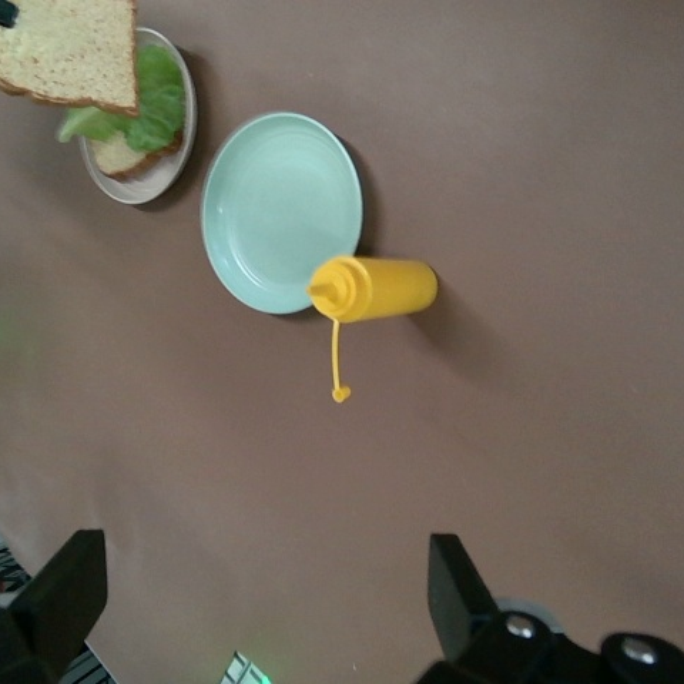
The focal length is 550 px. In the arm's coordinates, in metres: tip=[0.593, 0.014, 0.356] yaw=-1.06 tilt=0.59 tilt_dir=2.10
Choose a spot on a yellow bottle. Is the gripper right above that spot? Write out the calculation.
Yellow bottle: at (374, 288)
Spot straight below the gripper: (531, 367)
Error right in the image ≈ -0.085 m
Error up in the image ≈ 0.068 m
Image right, in the arm's axes = (cos(yaw), sin(yaw)) = (cos(-1.06), sin(-1.06)) = (0.489, -0.872)
Image up, in the arm's axes = (-sin(yaw), cos(yaw)) = (0.872, 0.489)
Move = error right × image right + error up × image up = -0.085 × (0.489, -0.872) + 0.068 × (0.872, 0.489) = (0.018, 0.107) m
Target = tip + move = (0.593, 0.014) + (0.018, 0.107) = (0.611, 0.121) m
Length of the move = √(0.018² + 0.107²) = 0.109 m
Lined up (within 0.02 m)? 0.109 ≥ 0.02, so no
